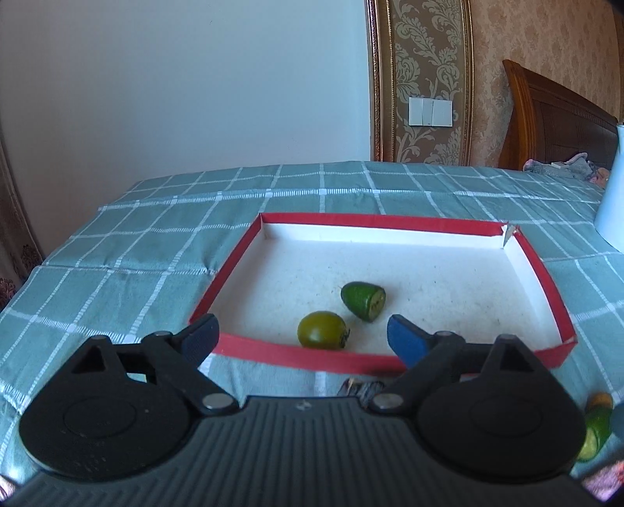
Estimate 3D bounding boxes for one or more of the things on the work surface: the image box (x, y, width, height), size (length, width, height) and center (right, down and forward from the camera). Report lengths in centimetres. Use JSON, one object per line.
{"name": "green vegetable", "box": [341, 282, 45, 41], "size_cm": [3.6, 2.0, 3.1], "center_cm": [4.0, 4.3, 23.7]}

